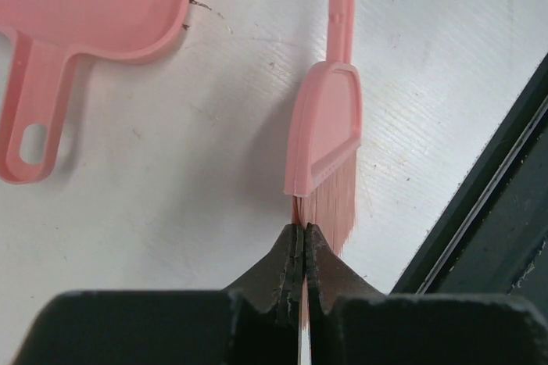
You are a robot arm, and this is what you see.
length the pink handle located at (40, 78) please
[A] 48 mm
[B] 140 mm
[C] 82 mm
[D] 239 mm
[C] 82 mm
